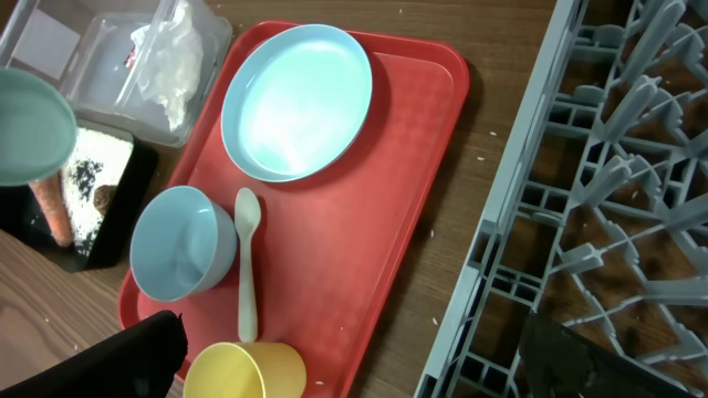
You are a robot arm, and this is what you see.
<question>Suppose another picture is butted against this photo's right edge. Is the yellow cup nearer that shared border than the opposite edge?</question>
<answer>no</answer>
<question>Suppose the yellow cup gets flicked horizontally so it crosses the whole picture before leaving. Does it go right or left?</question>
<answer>right</answer>
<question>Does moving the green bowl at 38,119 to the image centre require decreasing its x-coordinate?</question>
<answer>no</answer>
